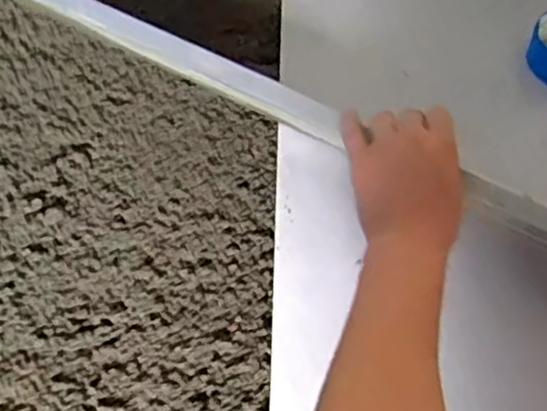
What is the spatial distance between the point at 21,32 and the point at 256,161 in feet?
0.99

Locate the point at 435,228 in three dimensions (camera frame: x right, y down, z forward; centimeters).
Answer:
(11.2, 1.6, 42.3)

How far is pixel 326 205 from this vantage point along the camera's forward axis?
57.5cm

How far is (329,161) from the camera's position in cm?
59.3

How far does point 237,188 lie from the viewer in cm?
61.0

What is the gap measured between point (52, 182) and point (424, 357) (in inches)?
16.35

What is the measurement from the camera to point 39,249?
24.10 inches

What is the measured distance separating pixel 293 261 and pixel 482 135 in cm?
25.6

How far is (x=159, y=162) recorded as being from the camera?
634 mm

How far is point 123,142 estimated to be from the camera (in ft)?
2.13

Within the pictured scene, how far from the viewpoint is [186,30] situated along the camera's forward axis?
2.270ft

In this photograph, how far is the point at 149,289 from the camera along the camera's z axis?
1.894ft

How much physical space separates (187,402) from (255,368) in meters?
0.06

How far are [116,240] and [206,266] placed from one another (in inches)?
3.38

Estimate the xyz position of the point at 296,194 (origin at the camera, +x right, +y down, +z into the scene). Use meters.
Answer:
(0.024, -0.010, 0.591)

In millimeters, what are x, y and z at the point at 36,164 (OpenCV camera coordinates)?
(-218, -39, 652)

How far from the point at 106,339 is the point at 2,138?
0.24m

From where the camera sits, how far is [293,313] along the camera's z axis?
0.55 metres
